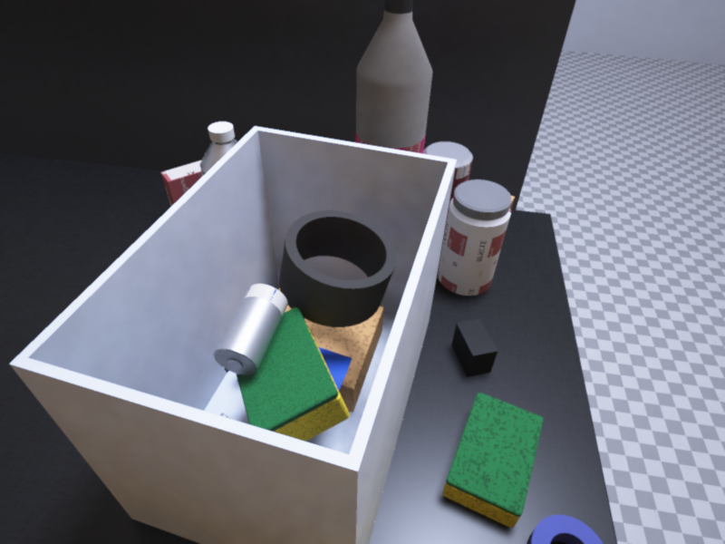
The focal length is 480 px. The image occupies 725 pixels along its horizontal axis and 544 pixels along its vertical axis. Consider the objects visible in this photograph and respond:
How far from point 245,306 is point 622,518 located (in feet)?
3.599

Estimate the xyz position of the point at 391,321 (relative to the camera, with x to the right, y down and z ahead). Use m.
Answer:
(0.035, 0.059, 0.580)

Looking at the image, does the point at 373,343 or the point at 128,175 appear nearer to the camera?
the point at 373,343

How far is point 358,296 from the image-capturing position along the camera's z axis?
37.5 cm

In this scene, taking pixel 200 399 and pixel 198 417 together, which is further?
pixel 200 399

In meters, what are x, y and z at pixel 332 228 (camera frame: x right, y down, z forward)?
(-0.027, -0.039, 0.432)

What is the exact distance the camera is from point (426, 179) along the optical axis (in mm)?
451

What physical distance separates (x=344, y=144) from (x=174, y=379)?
26.1 cm

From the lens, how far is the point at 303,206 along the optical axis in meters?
0.516

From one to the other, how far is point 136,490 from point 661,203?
7.120 feet

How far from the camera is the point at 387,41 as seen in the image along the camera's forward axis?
519 millimetres

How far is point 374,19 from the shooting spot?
2.886ft

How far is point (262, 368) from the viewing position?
0.351 meters

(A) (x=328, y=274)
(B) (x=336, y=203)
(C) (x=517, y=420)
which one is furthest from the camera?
(A) (x=328, y=274)

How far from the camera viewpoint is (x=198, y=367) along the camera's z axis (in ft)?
1.497

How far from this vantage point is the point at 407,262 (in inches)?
20.68

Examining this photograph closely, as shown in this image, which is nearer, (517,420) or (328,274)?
(517,420)

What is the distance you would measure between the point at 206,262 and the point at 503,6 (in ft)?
2.342

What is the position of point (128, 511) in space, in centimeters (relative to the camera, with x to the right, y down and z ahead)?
(-19.5, 20.0, 40.2)

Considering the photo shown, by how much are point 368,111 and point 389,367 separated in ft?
1.245

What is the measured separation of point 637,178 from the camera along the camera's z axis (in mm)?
2107

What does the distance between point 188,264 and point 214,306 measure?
0.229ft

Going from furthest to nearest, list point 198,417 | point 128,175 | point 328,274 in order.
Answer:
point 128,175
point 328,274
point 198,417
